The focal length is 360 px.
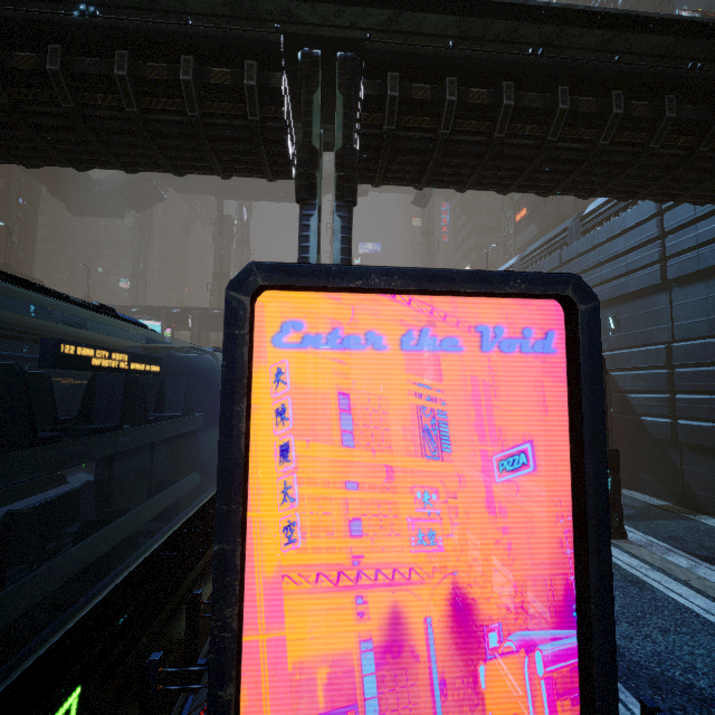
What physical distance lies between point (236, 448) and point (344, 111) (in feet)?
29.2

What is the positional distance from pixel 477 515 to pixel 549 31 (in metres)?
13.1

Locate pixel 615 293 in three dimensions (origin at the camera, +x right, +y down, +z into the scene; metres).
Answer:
(11.54, -2.88, 16.02)

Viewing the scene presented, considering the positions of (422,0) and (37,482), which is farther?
(422,0)

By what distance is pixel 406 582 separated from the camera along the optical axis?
766cm

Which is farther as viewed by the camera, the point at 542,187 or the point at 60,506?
the point at 542,187

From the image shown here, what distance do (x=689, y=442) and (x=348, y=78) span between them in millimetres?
15855

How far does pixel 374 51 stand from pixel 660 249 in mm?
13113

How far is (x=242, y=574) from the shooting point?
210cm

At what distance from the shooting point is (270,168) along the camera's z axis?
980cm

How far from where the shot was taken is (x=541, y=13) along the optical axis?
299 inches

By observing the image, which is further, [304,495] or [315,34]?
[315,34]

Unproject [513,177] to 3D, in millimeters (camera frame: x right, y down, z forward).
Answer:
(4465, -5169, 10242)

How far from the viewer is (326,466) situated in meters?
19.0

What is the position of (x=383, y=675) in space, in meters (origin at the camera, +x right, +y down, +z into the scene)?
(0.38, 4.60, 5.17)

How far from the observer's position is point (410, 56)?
798cm

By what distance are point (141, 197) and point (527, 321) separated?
148 feet

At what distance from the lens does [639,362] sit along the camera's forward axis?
578 inches

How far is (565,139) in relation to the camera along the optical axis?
892 cm

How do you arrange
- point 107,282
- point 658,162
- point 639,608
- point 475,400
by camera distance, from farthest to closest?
point 107,282
point 475,400
point 658,162
point 639,608

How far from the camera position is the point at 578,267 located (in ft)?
60.5

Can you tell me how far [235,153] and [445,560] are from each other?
34.7 feet

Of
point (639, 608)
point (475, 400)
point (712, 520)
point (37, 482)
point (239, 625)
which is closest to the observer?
point (239, 625)
